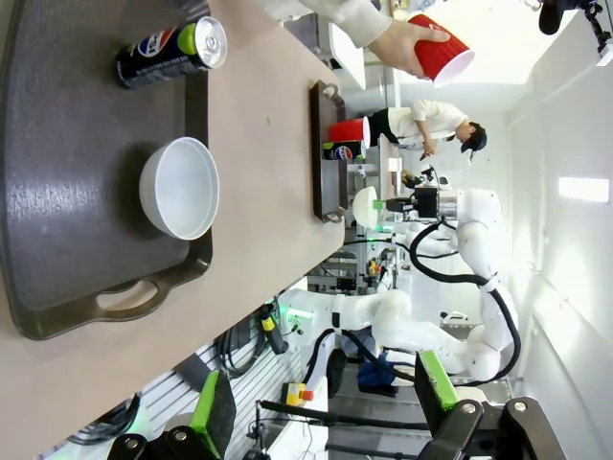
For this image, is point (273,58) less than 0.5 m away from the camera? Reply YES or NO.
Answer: NO
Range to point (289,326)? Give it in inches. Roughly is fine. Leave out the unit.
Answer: 43
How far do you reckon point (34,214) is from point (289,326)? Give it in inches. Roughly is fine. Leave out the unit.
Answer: 36
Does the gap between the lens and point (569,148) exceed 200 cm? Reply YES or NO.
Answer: YES
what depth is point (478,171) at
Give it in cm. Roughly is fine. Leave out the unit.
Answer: 448
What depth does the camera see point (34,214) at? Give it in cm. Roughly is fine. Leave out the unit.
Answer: 24
